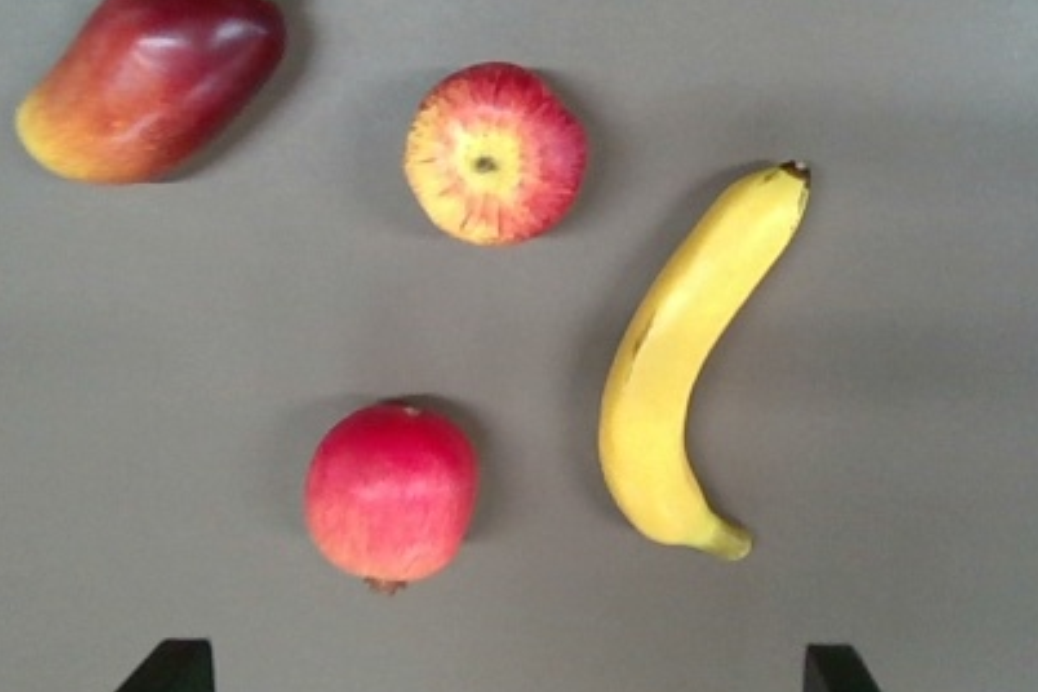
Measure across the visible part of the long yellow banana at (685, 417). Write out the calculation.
Real span ≈ 16.4 cm
Edges: (665, 544), (721, 192)
Span in pixels = √((721 − 665)² + (544 − 192)²) = 356 px
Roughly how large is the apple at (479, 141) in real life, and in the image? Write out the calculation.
Real span ≈ 7.2 cm
Edges: (432, 88), (554, 225)
Span in pixels = √((554 − 432)² + (225 − 88)²) = 183 px
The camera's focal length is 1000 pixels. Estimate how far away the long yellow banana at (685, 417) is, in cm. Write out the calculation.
Distance from the camera = focal length × real span ÷ span in pixels = 1000 × 16.4 ÷ 356 = 46.1 cm
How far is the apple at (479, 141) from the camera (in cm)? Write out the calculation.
Distance from the camera = focal length × real span ÷ span in pixels = 1000 × 7.2 ÷ 183 = 39.3 cm
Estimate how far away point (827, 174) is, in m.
0.454
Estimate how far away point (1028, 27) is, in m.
0.437
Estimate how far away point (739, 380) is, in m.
0.480
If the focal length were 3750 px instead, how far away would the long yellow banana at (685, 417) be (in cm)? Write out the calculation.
Distance from the camera = focal length × real span ÷ span in pixels = 3750 × 16.4 ÷ 356 = 172.8 cm
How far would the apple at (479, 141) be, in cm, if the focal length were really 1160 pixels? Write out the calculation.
Distance from the camera = focal length × real span ÷ span in pixels = 1160 × 7.2 ÷ 183 = 45.6 cm
